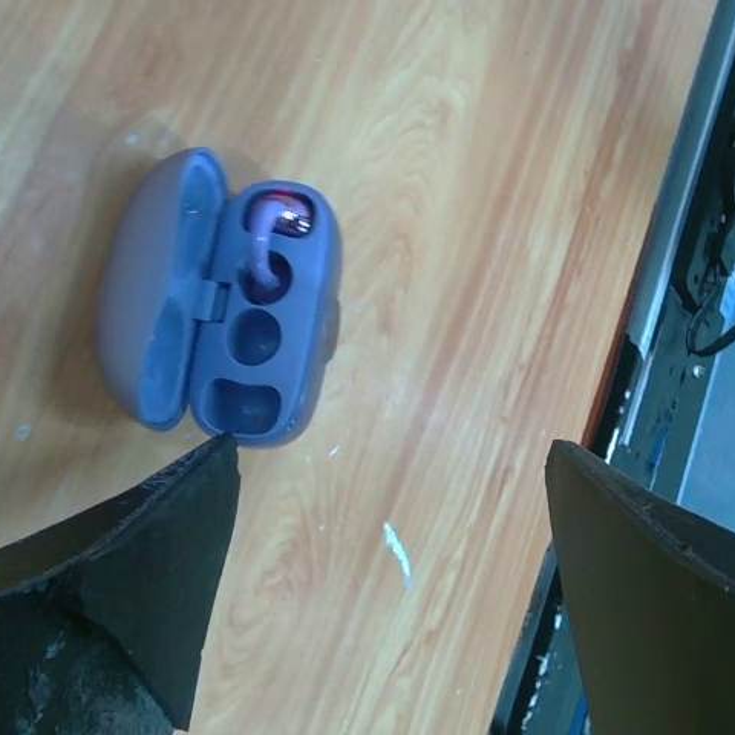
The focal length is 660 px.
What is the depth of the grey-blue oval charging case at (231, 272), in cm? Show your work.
True size ≈ 5.4 cm
Endpoints: (186, 410), (262, 182)
Size in pixels = sqrt((262 - 186)^2 + (410 - 182)^2) = 240 px
Depth = focal length * true size / size in pixels = 660 * 5.4 / 240 = 14.9 cm
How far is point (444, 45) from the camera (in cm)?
22.2
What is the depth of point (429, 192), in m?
0.23
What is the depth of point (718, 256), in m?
0.42
